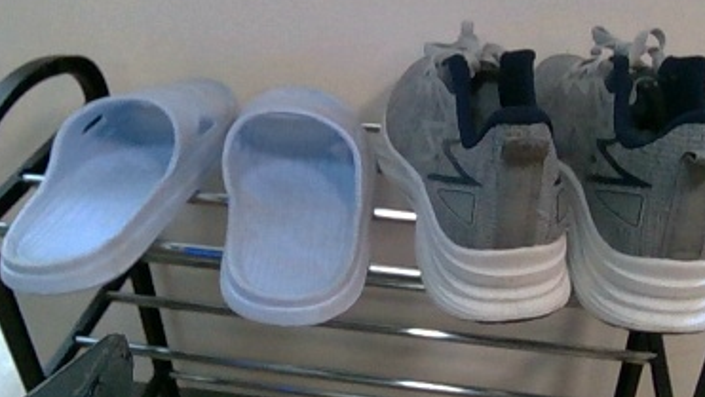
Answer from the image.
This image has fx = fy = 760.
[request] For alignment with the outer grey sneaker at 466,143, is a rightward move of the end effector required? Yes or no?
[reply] Yes.
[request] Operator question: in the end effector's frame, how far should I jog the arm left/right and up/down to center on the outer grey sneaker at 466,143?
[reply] Right 1.2 inches, then down 3.8 inches.
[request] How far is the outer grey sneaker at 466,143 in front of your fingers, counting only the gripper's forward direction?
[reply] About 10.2 inches.
